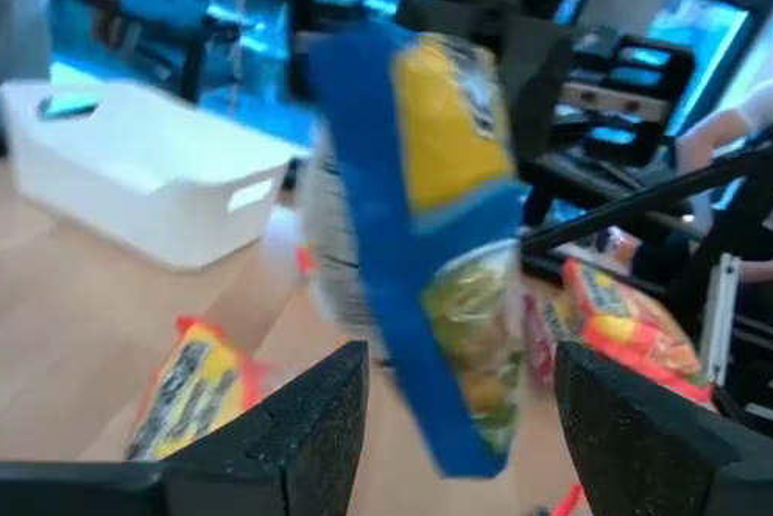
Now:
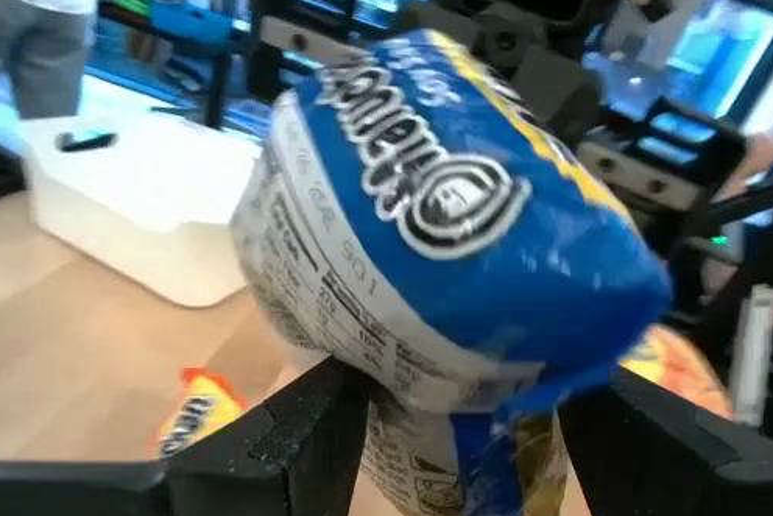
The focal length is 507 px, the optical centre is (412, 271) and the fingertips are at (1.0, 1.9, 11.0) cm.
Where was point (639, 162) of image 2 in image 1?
[614, 90]
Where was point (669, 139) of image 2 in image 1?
[635, 66]
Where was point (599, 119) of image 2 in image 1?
[575, 63]
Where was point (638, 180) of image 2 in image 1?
[615, 104]
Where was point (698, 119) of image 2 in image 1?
[657, 47]
